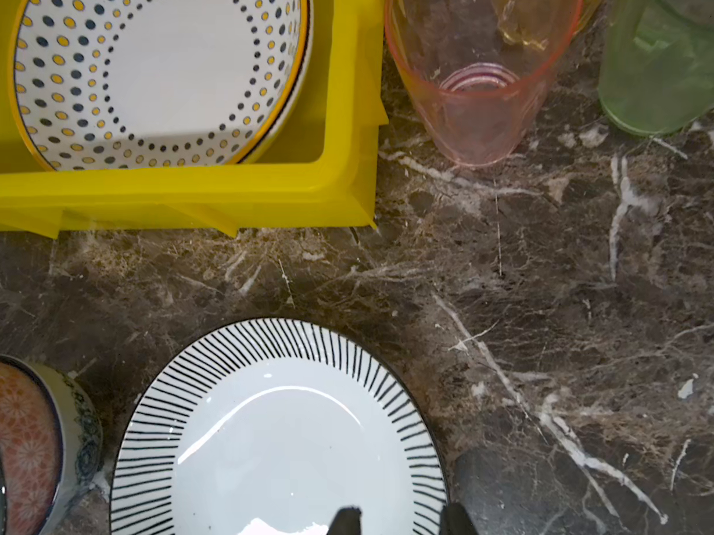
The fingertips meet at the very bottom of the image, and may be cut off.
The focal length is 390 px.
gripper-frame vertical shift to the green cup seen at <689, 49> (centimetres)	up by 10.2
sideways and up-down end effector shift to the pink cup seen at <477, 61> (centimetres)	right by 5.3 and up by 10.5
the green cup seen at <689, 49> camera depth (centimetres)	15.7
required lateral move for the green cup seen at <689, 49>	right
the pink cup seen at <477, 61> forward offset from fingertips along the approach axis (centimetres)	22.8
